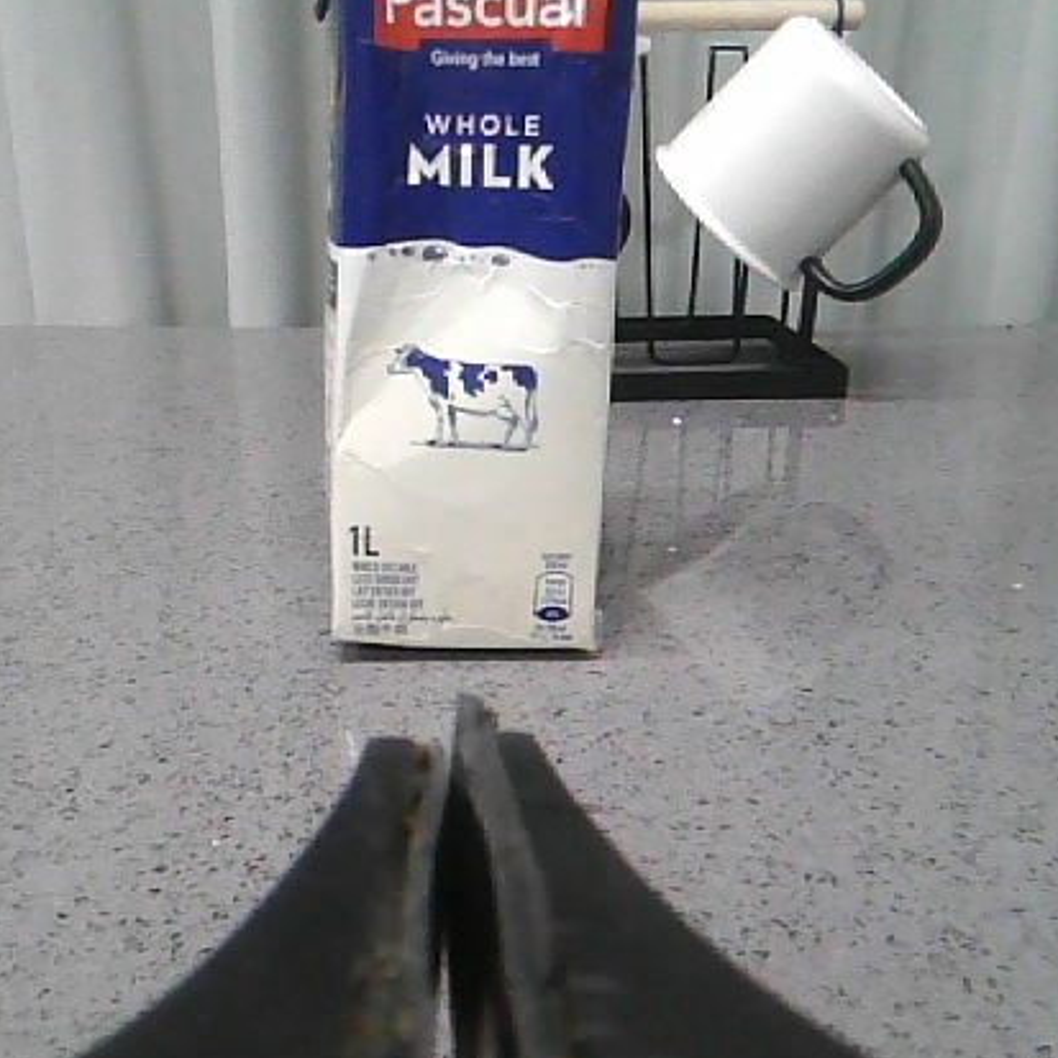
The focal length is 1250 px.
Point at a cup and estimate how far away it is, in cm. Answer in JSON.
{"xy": [805, 137], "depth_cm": 53.2}
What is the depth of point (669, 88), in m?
0.698
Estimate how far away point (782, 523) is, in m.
0.454
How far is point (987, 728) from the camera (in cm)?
31.8
